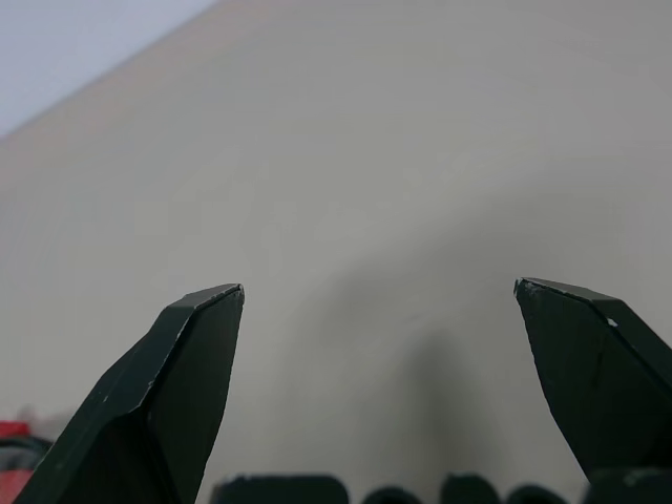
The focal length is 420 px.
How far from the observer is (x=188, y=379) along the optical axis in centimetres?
6.9

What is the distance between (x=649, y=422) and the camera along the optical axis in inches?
2.43

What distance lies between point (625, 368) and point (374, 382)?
0.09m

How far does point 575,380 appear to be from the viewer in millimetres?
77

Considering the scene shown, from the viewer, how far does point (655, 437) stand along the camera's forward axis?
0.200ft

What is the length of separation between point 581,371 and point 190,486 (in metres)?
0.07

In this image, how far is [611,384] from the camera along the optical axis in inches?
2.70

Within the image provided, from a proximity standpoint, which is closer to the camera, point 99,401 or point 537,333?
point 99,401

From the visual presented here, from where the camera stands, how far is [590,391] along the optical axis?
7.3 centimetres

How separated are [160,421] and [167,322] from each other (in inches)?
0.68

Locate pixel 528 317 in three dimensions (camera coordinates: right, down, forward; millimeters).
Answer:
(47, 16, 97)

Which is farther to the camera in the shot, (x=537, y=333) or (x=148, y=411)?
(x=537, y=333)

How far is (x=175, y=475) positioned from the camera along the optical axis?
6.4 centimetres

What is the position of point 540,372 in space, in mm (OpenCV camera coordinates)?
(46, 27, 91)

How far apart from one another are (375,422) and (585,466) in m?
0.07

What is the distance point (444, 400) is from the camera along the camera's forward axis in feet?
0.42

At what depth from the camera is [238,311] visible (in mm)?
101

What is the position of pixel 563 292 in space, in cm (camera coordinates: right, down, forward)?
(4.7, 0.8, 8.3)

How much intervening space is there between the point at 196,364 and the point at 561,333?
0.07 meters
